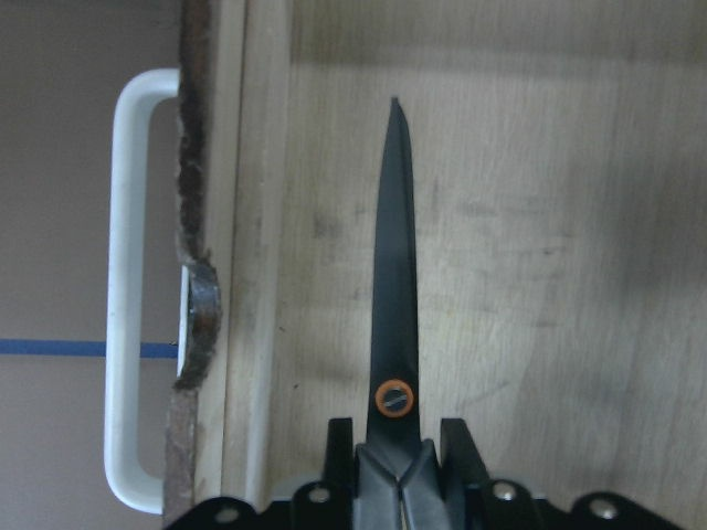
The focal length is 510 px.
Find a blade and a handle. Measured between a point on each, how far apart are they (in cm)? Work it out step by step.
Blade: pixel (391, 436), depth ≈ 14.7 cm
Handle: pixel (134, 486), depth ≈ 19.9 cm
Gap across the image ≈ 10.4 cm
Depth gap = 19.9 - 14.7 = 5.2 cm
Straight-line distance = √(gap across the image² + depth gap²) = √(10.4² + 5.2²) = 11.6 cm
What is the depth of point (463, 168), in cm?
21.6
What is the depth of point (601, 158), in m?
0.214
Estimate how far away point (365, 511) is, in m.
0.143
